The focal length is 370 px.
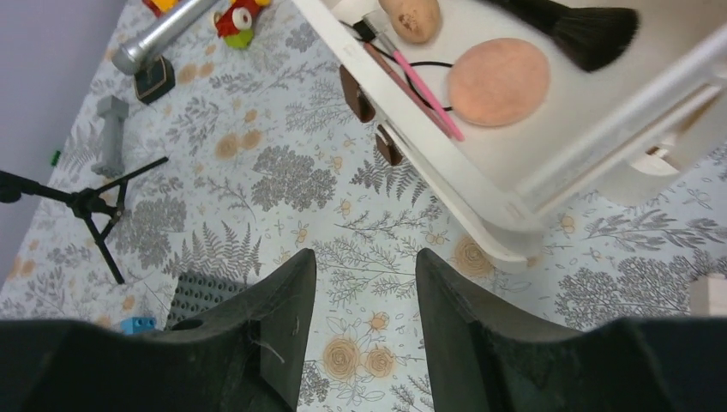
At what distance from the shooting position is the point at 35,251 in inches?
23.72

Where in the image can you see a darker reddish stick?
(396, 79)

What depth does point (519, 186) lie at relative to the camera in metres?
0.149

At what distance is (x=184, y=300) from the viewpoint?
0.457 m

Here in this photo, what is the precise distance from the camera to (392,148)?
0.291m

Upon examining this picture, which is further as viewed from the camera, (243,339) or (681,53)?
(681,53)

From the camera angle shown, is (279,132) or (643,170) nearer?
(643,170)

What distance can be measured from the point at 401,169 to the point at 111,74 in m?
0.610

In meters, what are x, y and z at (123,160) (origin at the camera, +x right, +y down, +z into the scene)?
(-0.395, -0.081, 0.594)

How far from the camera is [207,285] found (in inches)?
17.70

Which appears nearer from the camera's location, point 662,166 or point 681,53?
point 681,53

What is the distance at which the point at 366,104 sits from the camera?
0.229 meters

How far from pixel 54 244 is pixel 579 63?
0.747 m

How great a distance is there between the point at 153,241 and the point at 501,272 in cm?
45.9

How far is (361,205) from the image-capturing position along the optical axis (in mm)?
422

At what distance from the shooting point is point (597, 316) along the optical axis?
0.314 metres

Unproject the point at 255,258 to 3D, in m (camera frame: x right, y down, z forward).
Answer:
(-0.135, 0.059, 0.450)

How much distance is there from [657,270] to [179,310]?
503 mm
